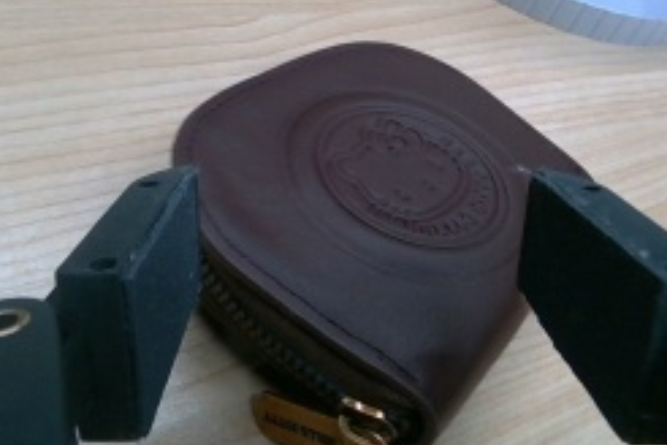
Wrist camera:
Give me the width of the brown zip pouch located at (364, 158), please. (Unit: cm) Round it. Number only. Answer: 8
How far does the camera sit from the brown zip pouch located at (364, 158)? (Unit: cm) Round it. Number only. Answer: 14
